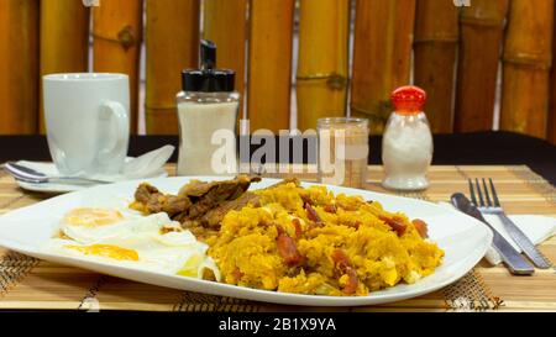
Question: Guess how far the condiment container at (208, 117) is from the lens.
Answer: 1194 millimeters.

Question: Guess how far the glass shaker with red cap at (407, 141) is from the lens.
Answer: 1200 millimeters.

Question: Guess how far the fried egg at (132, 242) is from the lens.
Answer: 932 millimeters.

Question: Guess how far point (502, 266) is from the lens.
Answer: 956 millimeters.

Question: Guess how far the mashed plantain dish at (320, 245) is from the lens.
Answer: 878 millimeters.

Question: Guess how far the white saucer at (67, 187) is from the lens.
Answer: 1144 millimeters.

